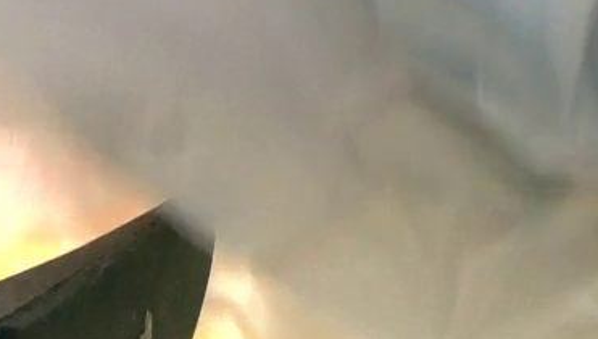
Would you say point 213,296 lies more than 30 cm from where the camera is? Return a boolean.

False

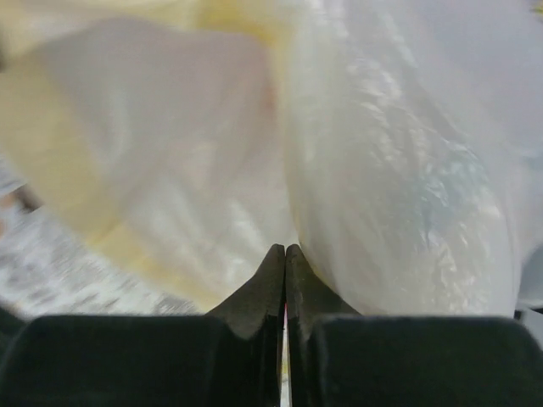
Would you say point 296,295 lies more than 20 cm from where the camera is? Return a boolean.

False

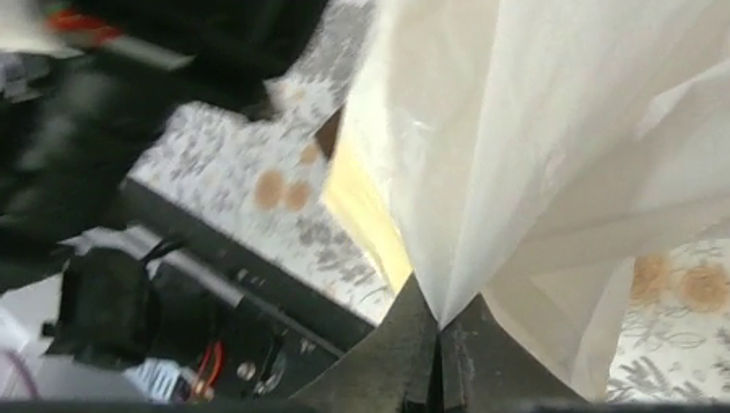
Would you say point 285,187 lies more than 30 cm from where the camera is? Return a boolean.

True

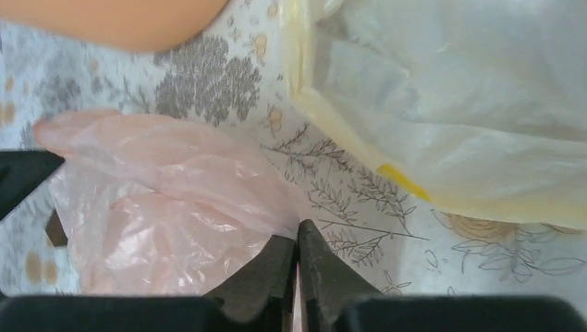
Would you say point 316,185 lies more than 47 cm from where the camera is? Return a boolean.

False

